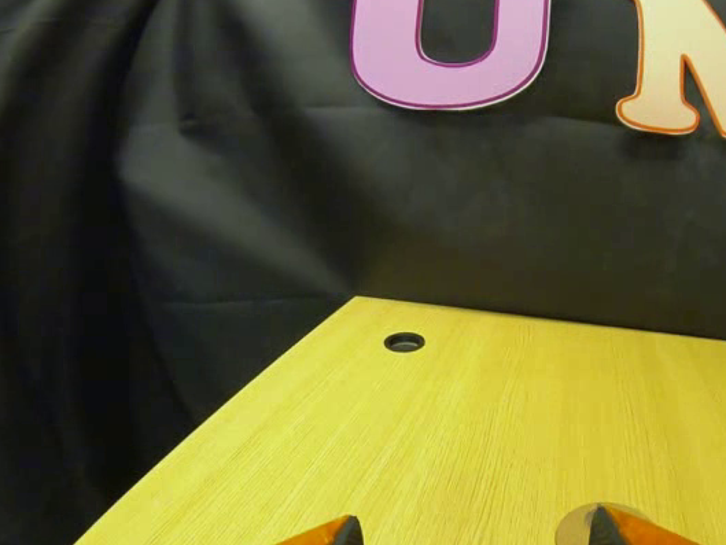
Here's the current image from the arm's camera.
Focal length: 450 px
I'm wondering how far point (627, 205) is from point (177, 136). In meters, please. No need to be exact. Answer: 0.70 m
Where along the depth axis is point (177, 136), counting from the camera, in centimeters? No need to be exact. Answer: 66 cm.
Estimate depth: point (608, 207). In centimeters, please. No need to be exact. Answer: Roughly 52 cm.
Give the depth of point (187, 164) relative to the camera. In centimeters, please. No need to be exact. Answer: It's roughly 67 cm from the lens.
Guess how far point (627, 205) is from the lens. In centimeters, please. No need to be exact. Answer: Depth: 50 cm.
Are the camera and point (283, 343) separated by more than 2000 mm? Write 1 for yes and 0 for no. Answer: 0
